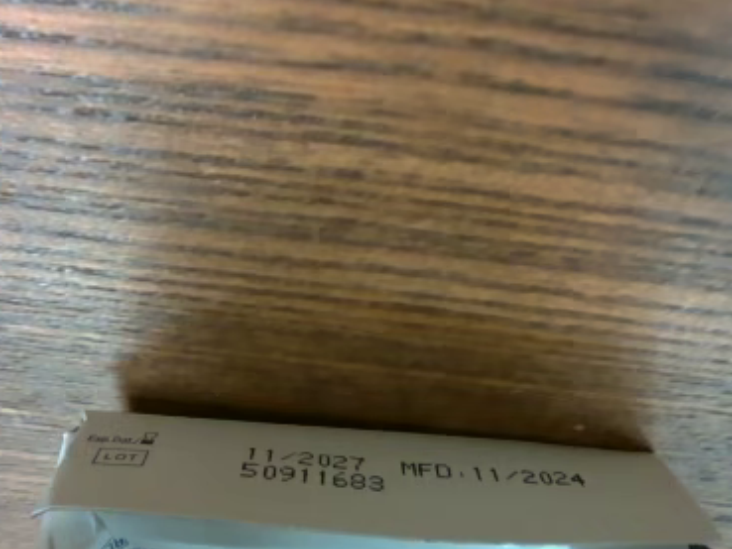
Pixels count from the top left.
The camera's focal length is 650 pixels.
Say whether pixel (x=526, y=349) is located less than 100 mm from the camera that shot this. Yes or no?
yes

Pixel (x=72, y=226) is how far from the camera, in millimetres? Reply in plain English.
The camera is 72 mm from pixel (x=72, y=226).

How far into the scene is pixel (x=203, y=532), counting from the camera, in millimetres? Reply in plain English.
I'd estimate 65 mm.

What's the distance from my viewpoint to pixel (x=417, y=417), in millimetres? Reply in plain English.
Pixel (x=417, y=417) sits about 84 mm away.

Distance, pixel (x=526, y=349) to pixel (x=145, y=217), in millimetres? Reply in plain English.
About 47 mm.

